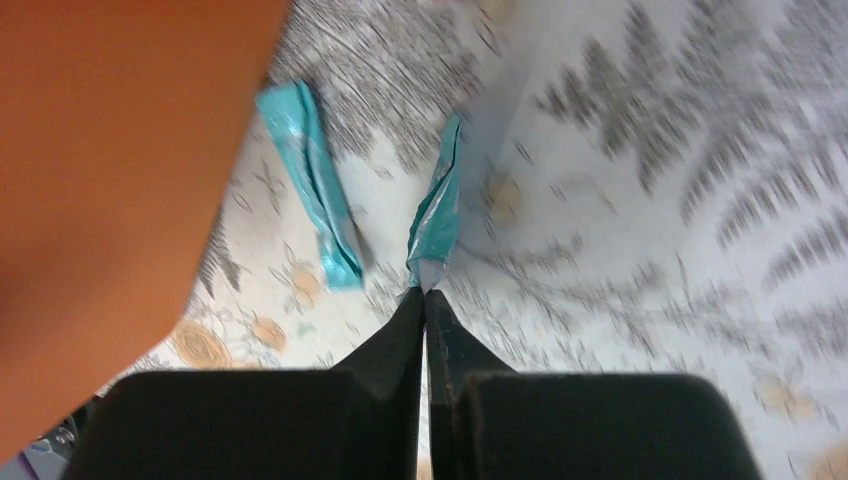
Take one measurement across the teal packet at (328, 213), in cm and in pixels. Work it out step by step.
Actual size ≈ 7.4 cm
Edge pixels: (279, 87), (357, 287)
Apparent size = √((357 − 279)² + (287 − 87)²) = 215 px
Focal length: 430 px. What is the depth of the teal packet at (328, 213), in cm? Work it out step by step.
Depth = focal length × actual size ÷ apparent size = 430 × 7.4 ÷ 215 = 14.8 cm
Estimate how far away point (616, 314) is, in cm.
14.0
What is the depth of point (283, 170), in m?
0.16
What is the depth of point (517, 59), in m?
0.12
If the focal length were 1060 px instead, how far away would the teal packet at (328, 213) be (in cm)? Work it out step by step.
Depth = focal length × actual size ÷ apparent size = 1060 × 7.4 ÷ 215 = 36.5 cm
